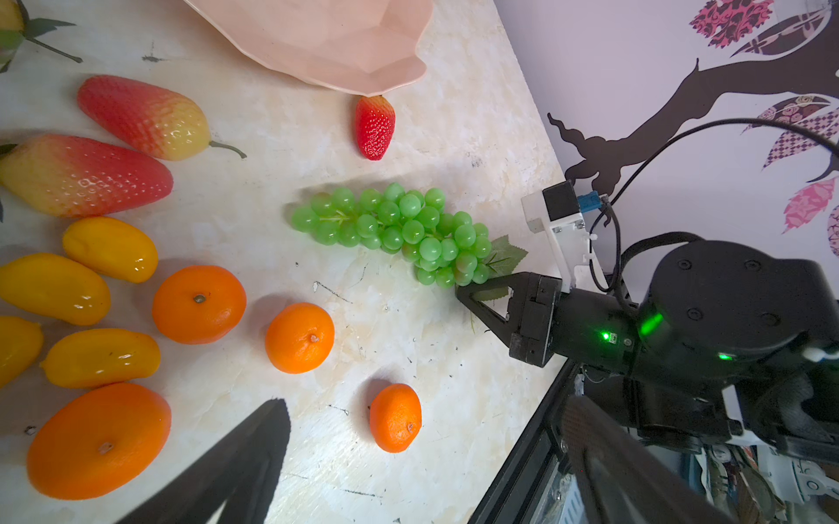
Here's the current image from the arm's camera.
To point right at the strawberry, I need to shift 4.4 centimetres to the left and 6.2 centimetres up.
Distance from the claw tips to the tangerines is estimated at 11.6 centimetres.
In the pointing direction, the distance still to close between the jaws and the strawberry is 22.7 centimetres.
